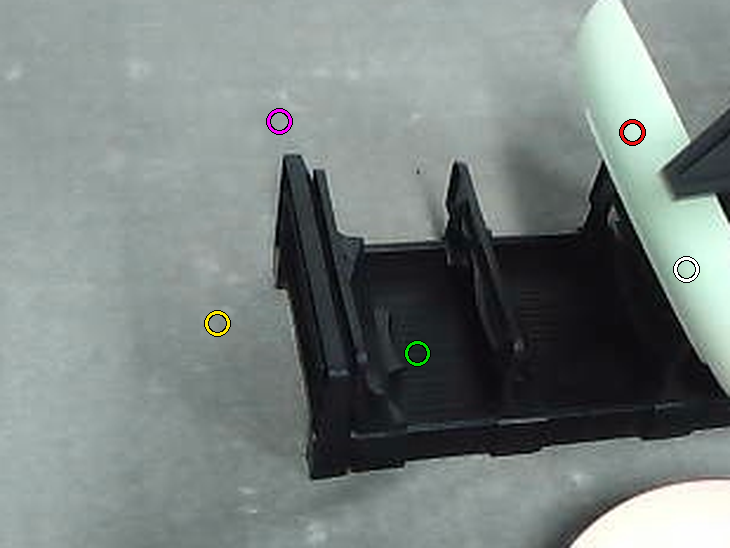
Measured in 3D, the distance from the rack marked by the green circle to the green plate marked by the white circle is 151 mm.
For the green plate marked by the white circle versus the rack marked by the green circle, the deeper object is the rack.
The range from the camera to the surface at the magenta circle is 593 mm.
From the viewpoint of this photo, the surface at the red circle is 383 mm away.
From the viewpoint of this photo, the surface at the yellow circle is 501 mm away.
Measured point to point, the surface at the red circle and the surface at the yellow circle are 215 mm apart.
